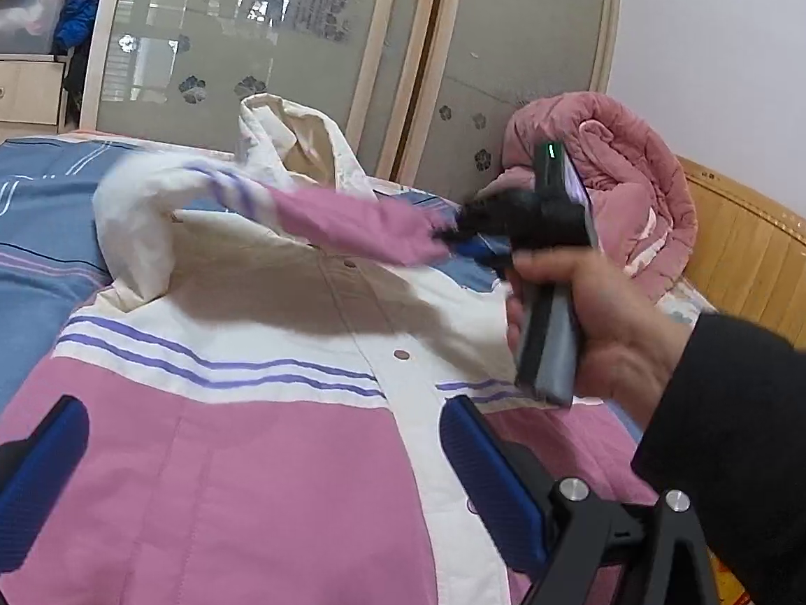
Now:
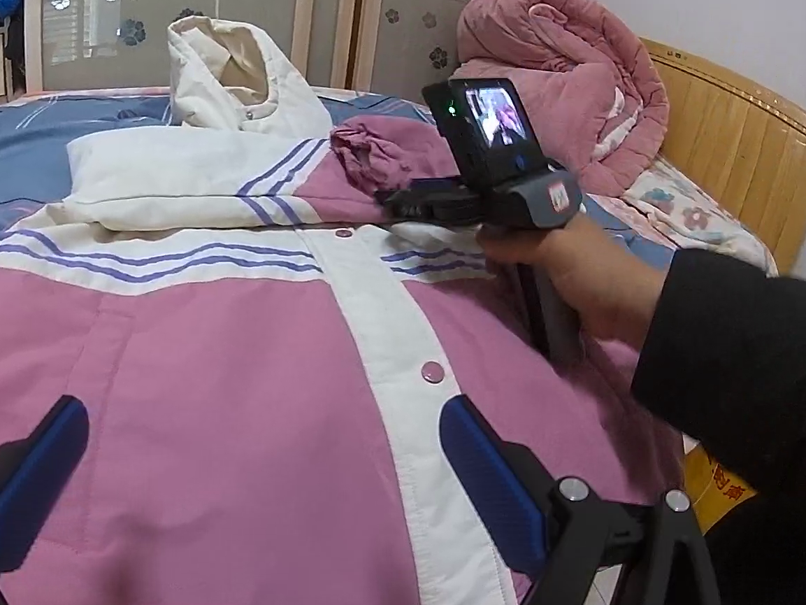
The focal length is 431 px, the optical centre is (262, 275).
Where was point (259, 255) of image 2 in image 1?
[330, 376]
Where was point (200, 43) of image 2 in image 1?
[270, 123]
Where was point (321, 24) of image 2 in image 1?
[377, 112]
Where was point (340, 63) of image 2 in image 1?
[388, 154]
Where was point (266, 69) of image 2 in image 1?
[335, 164]
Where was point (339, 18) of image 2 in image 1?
[394, 108]
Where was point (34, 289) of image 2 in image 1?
[115, 386]
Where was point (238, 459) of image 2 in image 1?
[316, 580]
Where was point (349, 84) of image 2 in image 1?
[394, 176]
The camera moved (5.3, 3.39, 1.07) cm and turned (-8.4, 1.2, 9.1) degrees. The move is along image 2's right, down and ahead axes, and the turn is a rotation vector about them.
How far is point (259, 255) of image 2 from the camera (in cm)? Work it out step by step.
Match in image 1: (330, 376)
Lens distortion: small
Without the rotation = (330, 376) rotated by (8.4, -1.2, -9.1) degrees = (329, 300)
Parallax in x = 329 - 259 = 70 px
Pixels from centre = 329 - 262 = 67 px
Depth = (focal length · move right - pixels from centre · move ahead) / parallax = (431 · 5.3 - 67 · 1.07) / 70 = (2284.3 - 71.69) / 70 = 2212.61 / 70 = 31.6 cm
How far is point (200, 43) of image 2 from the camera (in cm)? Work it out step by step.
Match in image 1: (270, 123)
Lens distortion: too large to triangulate
Estimated depth ≈ 63.7 cm
